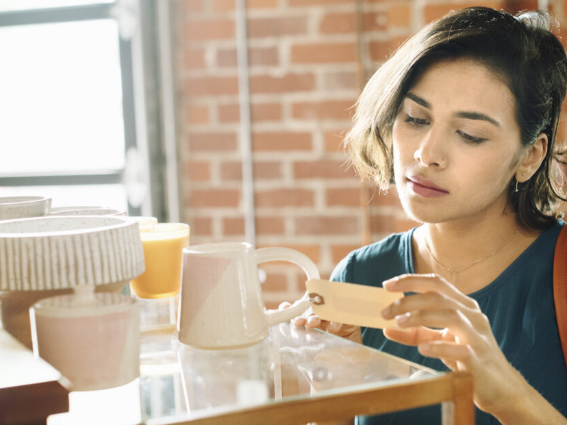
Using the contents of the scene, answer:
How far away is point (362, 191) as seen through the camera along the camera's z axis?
1800 millimetres

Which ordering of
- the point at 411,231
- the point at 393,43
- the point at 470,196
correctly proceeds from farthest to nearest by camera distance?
the point at 393,43, the point at 411,231, the point at 470,196

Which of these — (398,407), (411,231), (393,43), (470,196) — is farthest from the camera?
(393,43)

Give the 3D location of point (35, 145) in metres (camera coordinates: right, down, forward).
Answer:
(-0.69, -0.19, 1.95)

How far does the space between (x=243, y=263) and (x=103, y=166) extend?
51.6 inches

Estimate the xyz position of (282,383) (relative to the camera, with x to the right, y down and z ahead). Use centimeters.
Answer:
(0, 15, 63)

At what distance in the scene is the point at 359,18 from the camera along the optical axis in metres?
1.77

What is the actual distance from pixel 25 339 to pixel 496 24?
851mm

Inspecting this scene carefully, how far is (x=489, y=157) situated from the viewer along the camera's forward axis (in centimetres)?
108

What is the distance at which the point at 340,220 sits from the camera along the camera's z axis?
1.82 meters

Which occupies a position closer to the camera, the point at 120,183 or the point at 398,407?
the point at 398,407

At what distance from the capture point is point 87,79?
1.92 metres

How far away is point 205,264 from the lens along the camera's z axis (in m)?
0.71

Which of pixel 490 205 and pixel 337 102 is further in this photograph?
pixel 337 102

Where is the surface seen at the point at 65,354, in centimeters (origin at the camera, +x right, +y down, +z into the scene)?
(-19, 13, 62)

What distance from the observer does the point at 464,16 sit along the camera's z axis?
1138mm

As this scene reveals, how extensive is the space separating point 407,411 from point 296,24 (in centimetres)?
108

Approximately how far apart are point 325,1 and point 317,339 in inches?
47.1

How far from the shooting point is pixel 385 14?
5.79 ft

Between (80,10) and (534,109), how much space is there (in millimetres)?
1252

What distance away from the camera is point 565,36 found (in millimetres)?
1666

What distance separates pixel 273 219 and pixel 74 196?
0.57 m

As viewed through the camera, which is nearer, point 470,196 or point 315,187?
point 470,196
